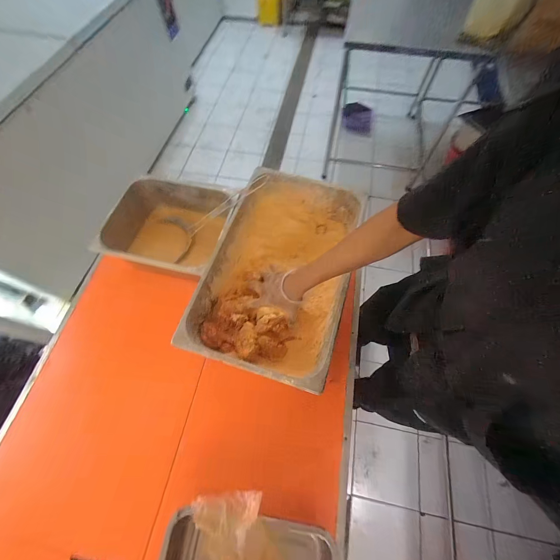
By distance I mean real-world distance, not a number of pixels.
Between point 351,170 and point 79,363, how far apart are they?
73.78 inches

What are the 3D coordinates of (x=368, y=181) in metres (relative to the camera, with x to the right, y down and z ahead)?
(0.652, -0.727, 1.904)

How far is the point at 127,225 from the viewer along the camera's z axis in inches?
30.40

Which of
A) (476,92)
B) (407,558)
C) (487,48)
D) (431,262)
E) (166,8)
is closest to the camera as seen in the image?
(431,262)

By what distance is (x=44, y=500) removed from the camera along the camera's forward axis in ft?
1.880

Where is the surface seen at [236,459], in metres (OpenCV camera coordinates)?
(-0.122, 0.509, 0.728)

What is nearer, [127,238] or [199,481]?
[199,481]

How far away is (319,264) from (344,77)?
97.76 inches

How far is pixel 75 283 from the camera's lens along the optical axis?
1593 millimetres

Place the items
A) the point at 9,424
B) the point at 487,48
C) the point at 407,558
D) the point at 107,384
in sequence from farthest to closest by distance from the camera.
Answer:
the point at 487,48, the point at 407,558, the point at 107,384, the point at 9,424

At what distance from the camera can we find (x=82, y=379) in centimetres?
75.0

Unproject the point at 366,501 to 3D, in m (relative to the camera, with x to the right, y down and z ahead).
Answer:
(0.393, 1.003, 1.167)

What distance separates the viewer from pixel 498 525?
3.684 ft

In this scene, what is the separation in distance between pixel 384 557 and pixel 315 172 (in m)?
2.253

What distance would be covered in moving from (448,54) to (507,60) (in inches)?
16.94

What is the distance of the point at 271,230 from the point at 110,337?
60.4 cm

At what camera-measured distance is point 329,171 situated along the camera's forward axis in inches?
77.83

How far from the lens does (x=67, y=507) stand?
1.881 feet

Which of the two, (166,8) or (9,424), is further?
(166,8)

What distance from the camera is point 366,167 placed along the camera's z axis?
1.823 metres

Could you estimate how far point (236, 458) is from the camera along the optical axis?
73.0 centimetres

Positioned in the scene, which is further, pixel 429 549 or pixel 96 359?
pixel 429 549

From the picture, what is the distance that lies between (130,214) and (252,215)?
0.359 meters
